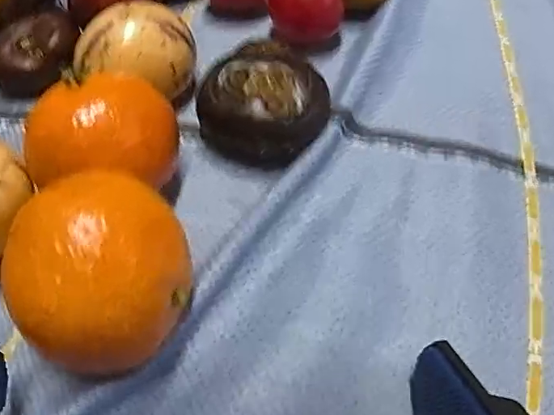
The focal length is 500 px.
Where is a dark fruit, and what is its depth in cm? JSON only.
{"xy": [263, 100], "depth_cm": 15.2}
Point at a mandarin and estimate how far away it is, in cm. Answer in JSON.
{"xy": [96, 268], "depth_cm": 9.8}
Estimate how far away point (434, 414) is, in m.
0.097
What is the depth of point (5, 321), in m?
0.137
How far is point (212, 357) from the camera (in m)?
0.125
